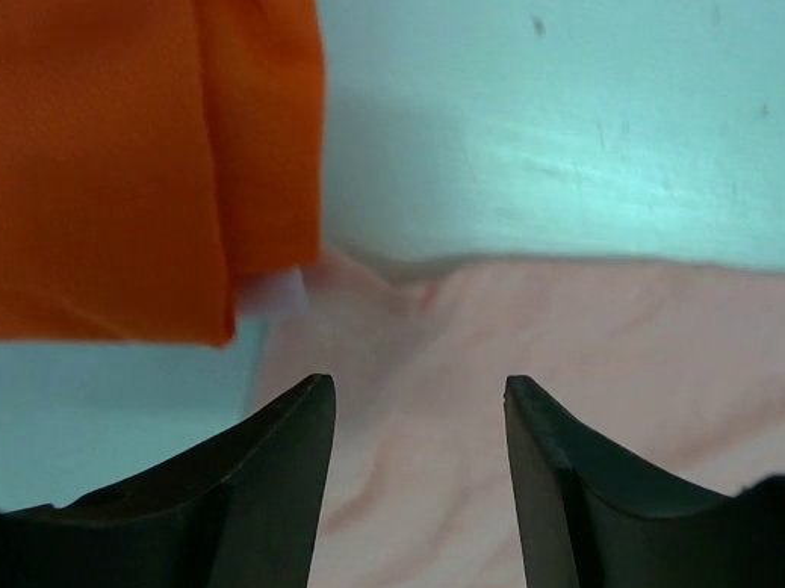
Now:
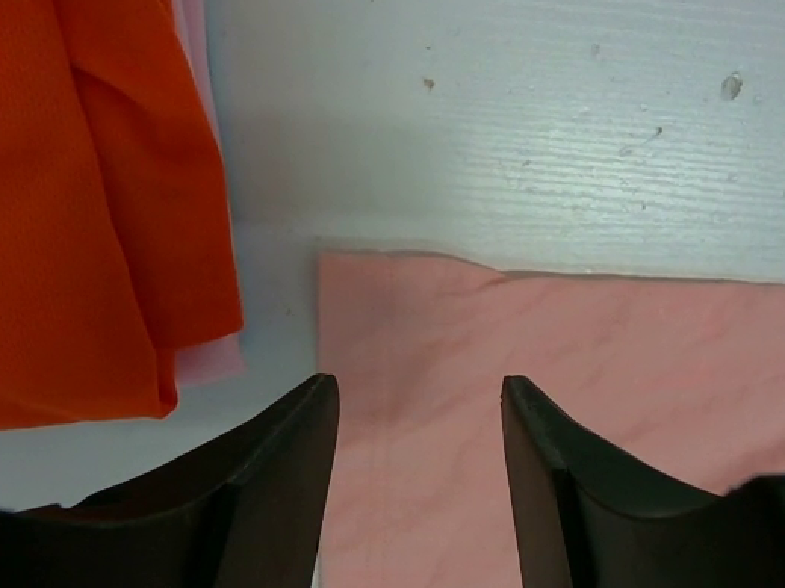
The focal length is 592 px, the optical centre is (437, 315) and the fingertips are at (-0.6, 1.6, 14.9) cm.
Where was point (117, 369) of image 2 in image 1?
[184, 287]
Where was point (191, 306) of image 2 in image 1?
[271, 227]
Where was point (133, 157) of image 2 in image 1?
[235, 51]
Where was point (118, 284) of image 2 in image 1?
[201, 191]
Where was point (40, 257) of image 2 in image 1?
[119, 148]
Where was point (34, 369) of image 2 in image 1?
[94, 275]
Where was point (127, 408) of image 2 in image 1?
[186, 333]
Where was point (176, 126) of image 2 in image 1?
[284, 20]
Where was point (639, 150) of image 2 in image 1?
[739, 132]
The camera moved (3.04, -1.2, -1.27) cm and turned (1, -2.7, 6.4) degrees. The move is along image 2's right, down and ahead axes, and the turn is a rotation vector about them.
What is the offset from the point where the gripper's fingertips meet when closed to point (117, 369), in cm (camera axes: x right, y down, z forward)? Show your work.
Same point in image 1: (184, 287)
Lens distortion: small
With the camera's turn undone = (184, 287) rotated by (-1, 2.7, -6.4) degrees = (215, 324)
Disparity in x = 215 − 117 = 98 px
Pixels from centre = 215 − 437 = -222 px
Depth = (focal length × move right − pixels from centre × move ahead) / disparity = (592 × 3.04 − (-222) × (-1.27)) / 98 = (1799.68 − 281.94) / 98 = 1517.74 / 98 = 15.5 cm
Right of the camera = (x − centre x) × depth / focal length = (117 − 437) × 15.5 / 592 = -8.4 cm
Down from the camera = (y − centre y) × depth / focal length = (369 − 315) × 15.5 / 592 = 1.4 cm
From the fingertips = (right, down, depth) − fingertips = (-8.4, 1.4, 15.5) − (-0.6, 1.6, 14.9) = (-7.8, -0.2, 0.6) cm
Between the fingers? no
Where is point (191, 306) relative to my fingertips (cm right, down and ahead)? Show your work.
Same point in image 1: (271, 227)
Lens distortion: small
With the camera's turn undone = (271, 227) rotated by (-1, 2.7, -6.4) degrees = (293, 256)
Disparity in x = 293 − 191 = 102 px
Pixels from centre = 293 − 437 = -144 px
Depth = (focal length × move right − pixels from centre × move ahead) / disparity = (592 × 3.04 − (-144) × (-1.27)) / 102 = (1799.68 − 182.88) / 102 = 1616.8 / 102 = 15.9 cm
Right of the camera = (x − centre x) × depth / focal length = (191 − 437) × 15.9 / 592 = -6.6 cm
Down from the camera = (y − centre y) × depth / focal length = (306 − 315) × 15.9 / 592 = -0.2 cm
From the fingertips = (right, down, depth) − fingertips = (-6.6, -0.2, 15.9) − (-0.6, 1.6, 14.9) = (-6.0, -1.8, 1.0) cm
Between the fingers? no
